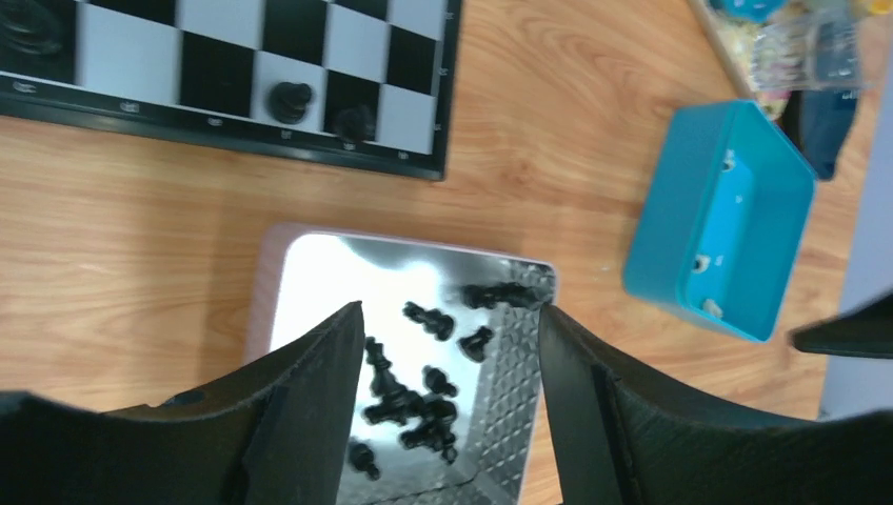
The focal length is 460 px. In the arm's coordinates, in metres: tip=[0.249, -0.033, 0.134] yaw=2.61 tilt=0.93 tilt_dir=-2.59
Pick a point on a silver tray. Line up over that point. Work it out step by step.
Silver tray: at (326, 267)
Spot straight below the gripper: (331, 265)
Gap right in the image: about -0.002 m
Gap up in the image: about -0.001 m
Image right, in the arm's axes = (cos(yaw), sin(yaw)) = (cos(2.61), sin(2.61)) = (-0.862, 0.507)
Image up, in the arm's axes = (-sin(yaw), cos(yaw)) = (-0.507, -0.862)
Move = gap right * image right + gap up * image up = -0.002 * (-0.862, 0.507) + (-0.001) * (-0.507, -0.862) = (0.002, 0.000) m
Goal = tip + move = (0.249, -0.033) + (0.002, 0.000) = (0.251, -0.033) m
Distance to move = sqrt(0.002^2 + 0.000^2) = 0.002 m
Lined up already (within 0.02 m)? 0.002 < 0.02, so yes
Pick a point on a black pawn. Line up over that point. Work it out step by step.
Black pawn: at (473, 344)
Spot straight below the gripper: (331, 265)
Gap right in the image: about 0.096 m
Gap up in the image: about -0.059 m
Image right, in the arm's axes = (cos(yaw), sin(yaw)) = (cos(2.61), sin(2.61)) = (-0.862, 0.507)
Image up, in the arm's axes = (-sin(yaw), cos(yaw)) = (-0.507, -0.862)
Move = gap right * image right + gap up * image up = 0.096 * (-0.862, 0.507) + (-0.059) * (-0.507, -0.862) = (-0.053, 0.100) m
Goal = tip + move = (0.249, -0.033) + (-0.053, 0.100) = (0.196, 0.067) m
Distance to move = sqrt((-0.053)^2 + 0.100^2) = 0.113 m
Lined up already (within 0.02 m)? 0.113 >= 0.02, so no
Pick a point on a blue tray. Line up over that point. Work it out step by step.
Blue tray: at (711, 258)
Spot straight below the gripper: (331, 265)
Gap right in the image: about 0.408 m
Gap up in the image: about -0.017 m
Image right, in the arm's axes = (cos(yaw), sin(yaw)) = (cos(2.61), sin(2.61)) = (-0.862, 0.507)
Image up, in the arm's axes = (-sin(yaw), cos(yaw)) = (-0.507, -0.862)
Move = gap right * image right + gap up * image up = 0.408 * (-0.862, 0.507) + (-0.017) * (-0.507, -0.862) = (-0.343, 0.222) m
Goal = tip + move = (0.249, -0.033) + (-0.343, 0.222) = (-0.094, 0.189) m
Distance to move = sqrt((-0.343)^2 + 0.222^2) = 0.409 m
Lined up already (within 0.02 m)? 0.409 >= 0.02, so no
